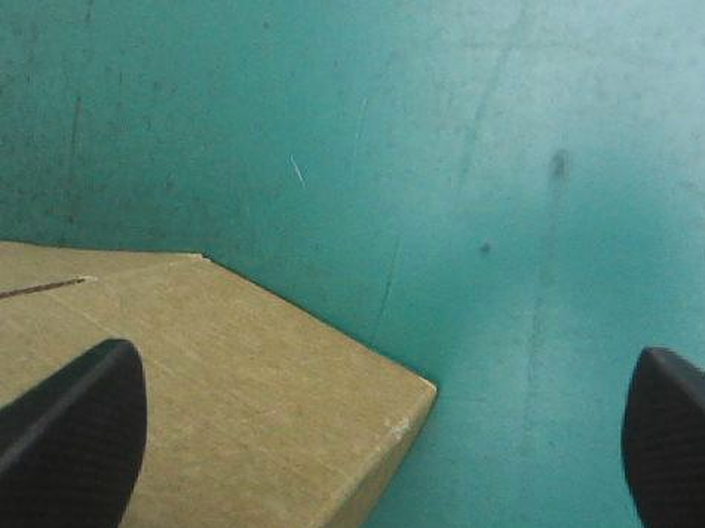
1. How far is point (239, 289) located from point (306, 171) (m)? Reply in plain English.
The 3D distance between point (239, 289) and point (306, 171) comes to 0.050 m.
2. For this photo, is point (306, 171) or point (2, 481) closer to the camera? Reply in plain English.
Of the two, point (306, 171) and point (2, 481), the one nearest the camera is point (2, 481).
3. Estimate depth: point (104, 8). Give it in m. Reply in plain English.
Point (104, 8) appears at a camera distance of 0.290 m.
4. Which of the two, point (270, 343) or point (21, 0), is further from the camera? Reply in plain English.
Of point (270, 343) and point (21, 0), the one with the larger depth is point (21, 0).
